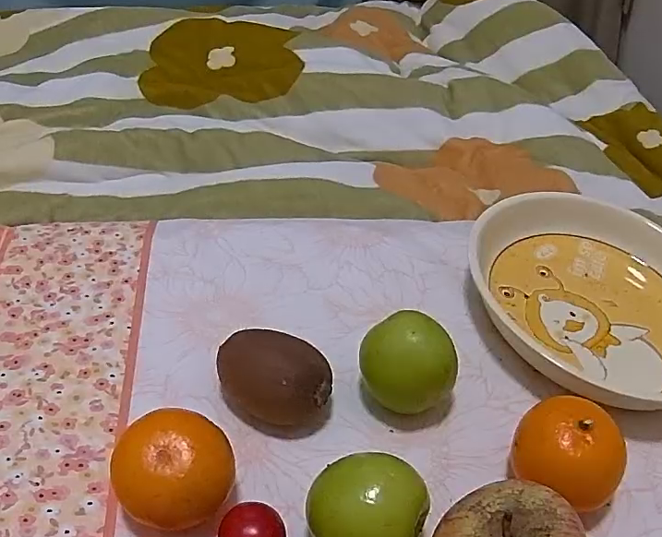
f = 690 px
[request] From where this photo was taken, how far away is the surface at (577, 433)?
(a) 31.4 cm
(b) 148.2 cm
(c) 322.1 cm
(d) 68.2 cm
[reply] (a)
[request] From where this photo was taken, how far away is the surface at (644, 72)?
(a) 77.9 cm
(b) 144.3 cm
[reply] (b)
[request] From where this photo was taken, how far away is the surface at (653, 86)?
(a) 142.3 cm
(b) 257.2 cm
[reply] (a)
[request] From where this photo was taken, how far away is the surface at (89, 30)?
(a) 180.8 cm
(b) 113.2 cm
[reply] (b)
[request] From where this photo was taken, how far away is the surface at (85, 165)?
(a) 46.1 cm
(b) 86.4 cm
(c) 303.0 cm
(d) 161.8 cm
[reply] (b)
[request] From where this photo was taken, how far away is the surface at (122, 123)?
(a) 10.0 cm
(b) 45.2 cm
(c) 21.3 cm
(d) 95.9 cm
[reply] (d)
